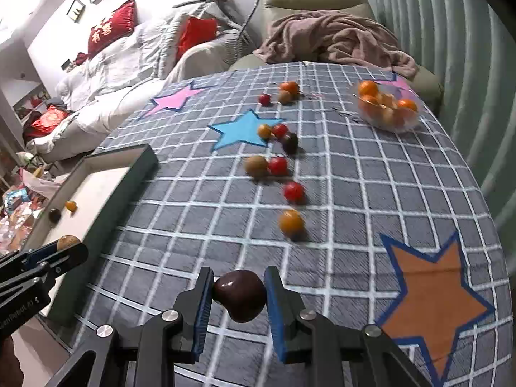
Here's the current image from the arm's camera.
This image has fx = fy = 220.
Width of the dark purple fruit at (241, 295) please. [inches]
I'd estimate 1.1 inches.

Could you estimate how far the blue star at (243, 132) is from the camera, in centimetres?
Depth: 32.5 centimetres.

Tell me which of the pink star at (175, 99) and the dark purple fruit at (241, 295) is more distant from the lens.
My answer is the pink star.

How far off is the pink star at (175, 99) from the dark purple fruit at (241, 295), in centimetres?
Around 58.6 centimetres.

